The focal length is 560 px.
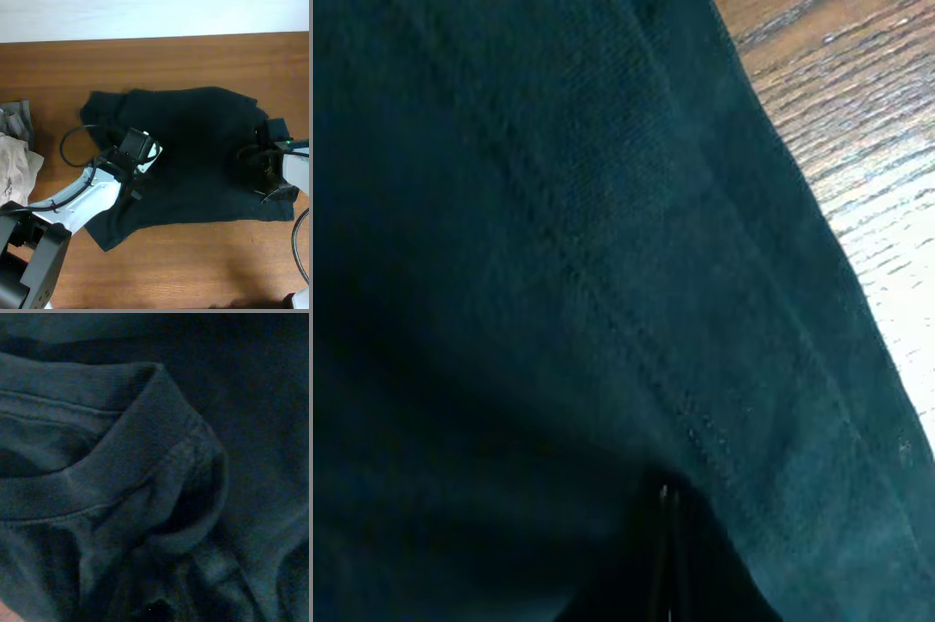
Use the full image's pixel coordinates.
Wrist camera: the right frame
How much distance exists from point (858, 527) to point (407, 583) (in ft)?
0.26

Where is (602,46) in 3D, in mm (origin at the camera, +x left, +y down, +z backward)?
(3, -34, -72)

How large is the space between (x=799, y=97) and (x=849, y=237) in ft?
0.07

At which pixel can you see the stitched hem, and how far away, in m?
(690, 406), 0.089 m

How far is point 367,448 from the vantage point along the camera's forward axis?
8.8 cm

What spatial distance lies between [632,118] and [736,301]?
3.1 centimetres

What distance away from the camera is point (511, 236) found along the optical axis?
79mm

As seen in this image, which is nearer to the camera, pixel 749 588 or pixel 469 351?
pixel 749 588

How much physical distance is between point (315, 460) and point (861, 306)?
0.09 meters

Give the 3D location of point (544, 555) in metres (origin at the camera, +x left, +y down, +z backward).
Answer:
(0.013, 0.042, -0.097)

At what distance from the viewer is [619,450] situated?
3.58 inches

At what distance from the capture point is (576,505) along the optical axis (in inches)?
3.69

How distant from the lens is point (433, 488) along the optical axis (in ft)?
0.30

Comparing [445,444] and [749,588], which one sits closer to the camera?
[749,588]

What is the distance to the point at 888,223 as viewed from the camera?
8.5cm

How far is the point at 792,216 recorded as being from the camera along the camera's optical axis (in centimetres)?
8.1

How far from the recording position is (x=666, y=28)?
73 millimetres
